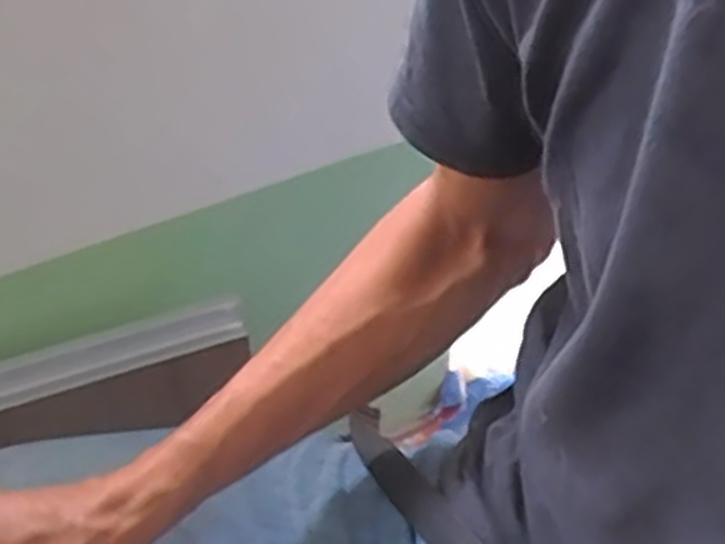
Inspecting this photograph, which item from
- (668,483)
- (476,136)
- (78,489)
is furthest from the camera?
(78,489)

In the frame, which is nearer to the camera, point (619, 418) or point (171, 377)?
point (619, 418)

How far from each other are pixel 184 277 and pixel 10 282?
0.181 m

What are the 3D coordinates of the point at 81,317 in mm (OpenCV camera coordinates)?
(-268, 43, 817)

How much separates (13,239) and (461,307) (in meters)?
0.426

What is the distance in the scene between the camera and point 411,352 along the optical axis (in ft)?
1.514

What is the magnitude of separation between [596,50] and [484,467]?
0.806 feet

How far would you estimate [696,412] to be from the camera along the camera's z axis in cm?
23.9

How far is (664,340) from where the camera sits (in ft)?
0.786

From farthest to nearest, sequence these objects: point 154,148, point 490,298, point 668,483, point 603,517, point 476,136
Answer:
1. point 154,148
2. point 490,298
3. point 476,136
4. point 603,517
5. point 668,483

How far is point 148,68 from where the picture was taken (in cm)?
73.6

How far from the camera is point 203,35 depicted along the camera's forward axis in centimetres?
76.6

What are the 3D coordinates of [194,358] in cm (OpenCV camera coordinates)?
(-15.7, 8.1, 79.5)

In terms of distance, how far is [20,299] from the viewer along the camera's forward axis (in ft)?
2.524

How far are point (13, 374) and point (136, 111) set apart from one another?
0.817 feet

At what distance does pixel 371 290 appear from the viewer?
1.479 ft

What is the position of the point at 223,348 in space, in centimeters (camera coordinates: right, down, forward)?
(-13.1, 7.2, 80.4)

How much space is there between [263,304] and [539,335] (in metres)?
0.529

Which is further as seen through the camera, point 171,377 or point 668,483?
point 171,377

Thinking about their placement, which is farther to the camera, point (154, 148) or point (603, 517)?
point (154, 148)

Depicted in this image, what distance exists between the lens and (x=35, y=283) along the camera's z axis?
2.554 ft

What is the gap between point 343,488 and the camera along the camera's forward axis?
50.1 cm

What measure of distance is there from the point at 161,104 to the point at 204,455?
42.4 cm
